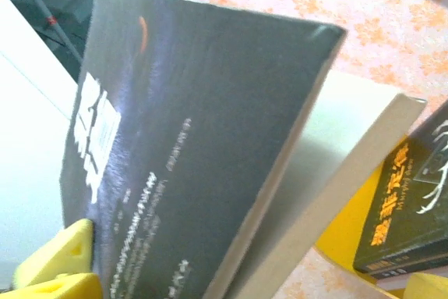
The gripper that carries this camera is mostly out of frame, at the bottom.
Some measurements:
1. the 3d offset from hand to the black book near (196, 95) in hand frame
A) 1 centimetre to the left, then 6 centimetres down, then 1 centimetre forward B) 1 centimetre to the left, then 6 centimetres up, then 1 centimetre forward
B
